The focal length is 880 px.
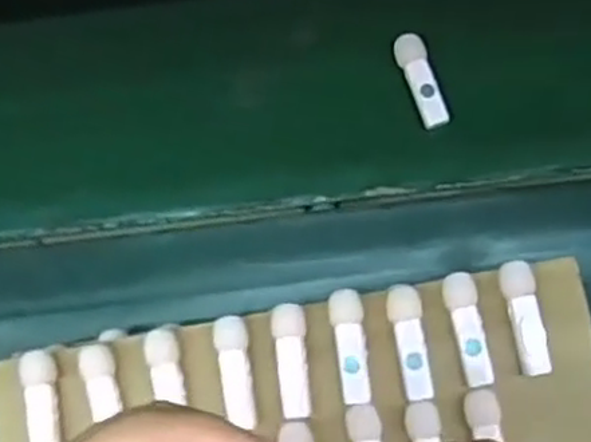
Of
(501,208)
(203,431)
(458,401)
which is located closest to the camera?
(203,431)

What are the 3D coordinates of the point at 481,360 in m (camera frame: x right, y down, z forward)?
(0.106, 0.080, 0.496)

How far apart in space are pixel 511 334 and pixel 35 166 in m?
0.34

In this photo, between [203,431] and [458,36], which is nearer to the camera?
[203,431]

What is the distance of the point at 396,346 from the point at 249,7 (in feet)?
0.84

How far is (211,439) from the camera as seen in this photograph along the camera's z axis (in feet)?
0.83

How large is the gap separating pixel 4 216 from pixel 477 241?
319mm

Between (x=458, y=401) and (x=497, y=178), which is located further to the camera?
(x=497, y=178)

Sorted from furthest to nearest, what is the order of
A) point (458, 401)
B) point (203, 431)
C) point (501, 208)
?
point (501, 208) > point (458, 401) > point (203, 431)

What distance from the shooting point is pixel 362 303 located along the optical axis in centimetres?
50.7

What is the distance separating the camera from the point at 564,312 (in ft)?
1.65

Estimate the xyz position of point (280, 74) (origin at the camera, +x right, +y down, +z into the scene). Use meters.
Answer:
(-0.010, -0.100, 0.611)

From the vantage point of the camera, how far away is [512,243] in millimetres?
563

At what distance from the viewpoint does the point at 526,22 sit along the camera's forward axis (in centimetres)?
59.2

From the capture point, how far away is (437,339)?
499 millimetres

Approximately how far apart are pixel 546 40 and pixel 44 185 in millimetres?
354

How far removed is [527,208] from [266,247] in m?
0.17

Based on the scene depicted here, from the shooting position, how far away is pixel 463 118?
0.59 metres

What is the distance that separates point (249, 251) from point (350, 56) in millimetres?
148

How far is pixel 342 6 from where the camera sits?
0.59 meters

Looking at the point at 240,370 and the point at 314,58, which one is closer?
the point at 240,370

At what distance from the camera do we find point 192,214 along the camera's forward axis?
58.4cm

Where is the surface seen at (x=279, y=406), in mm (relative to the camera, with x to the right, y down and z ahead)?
(-9, 106, 501)
